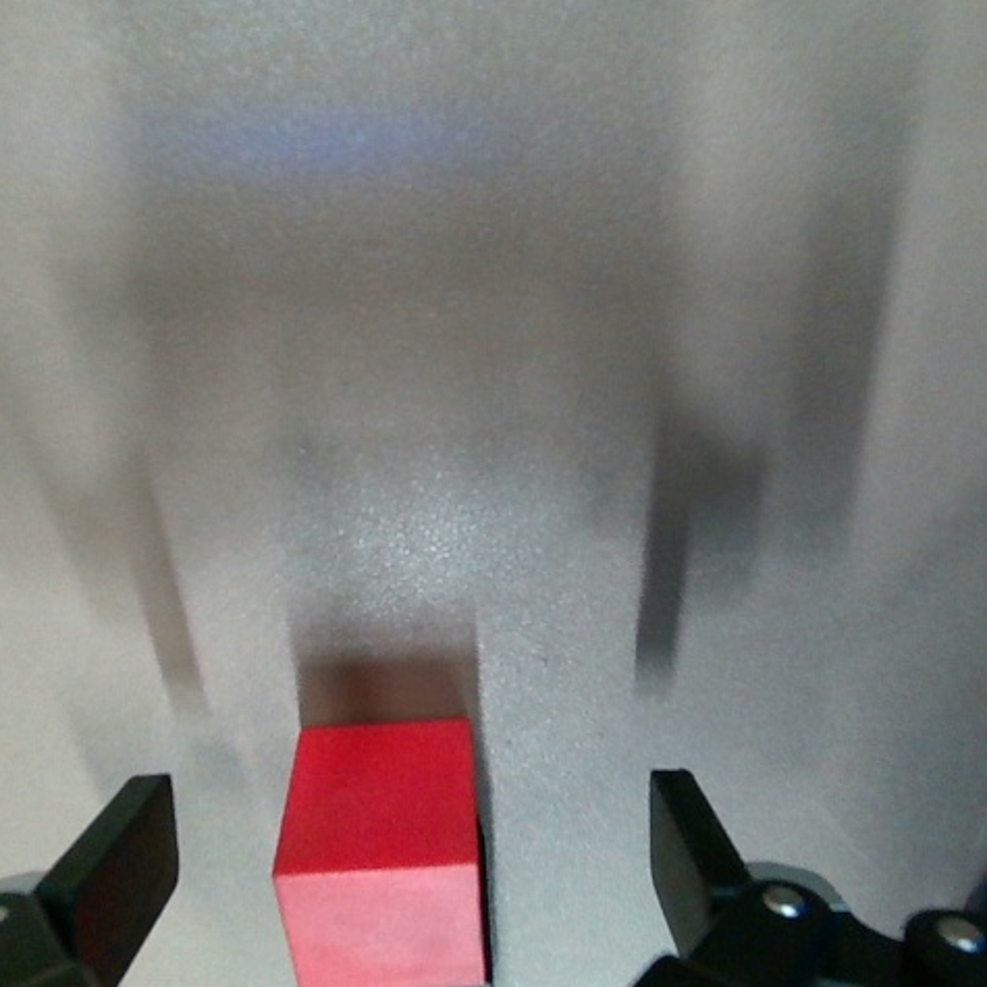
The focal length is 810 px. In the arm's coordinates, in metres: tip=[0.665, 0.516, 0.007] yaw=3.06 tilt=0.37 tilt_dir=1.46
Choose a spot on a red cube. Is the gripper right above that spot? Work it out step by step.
Red cube: pixel (381, 842)
Going straight down, the gripper lands at: (413, 784)
Error right in the image ≈ -0.003 m
Error up in the image ≈ 0.014 m (as if seen from straight overhead; perspective puts the point's pixel below the landing spot)
Image right, in the arm's axes = (cos(yaw), sin(yaw)) = (cos(3.06), sin(3.06)) = (-0.997, 0.082)
Image up, in the arm's axes = (-sin(yaw), cos(yaw)) = (-0.082, -0.997)
Move = error right × image right + error up × image up = -0.003 × (-0.997, 0.082) + 0.014 × (-0.082, -0.997) = (0.002, -0.014) m
New position = tip + move = (0.665, 0.516) + (0.002, -0.014) = (0.667, 0.502) m
Distance to move = √(0.002² + (-0.014)²) = 0.014 m
Lined up (within 0.02 m)? 0.014 < 0.02, so yes
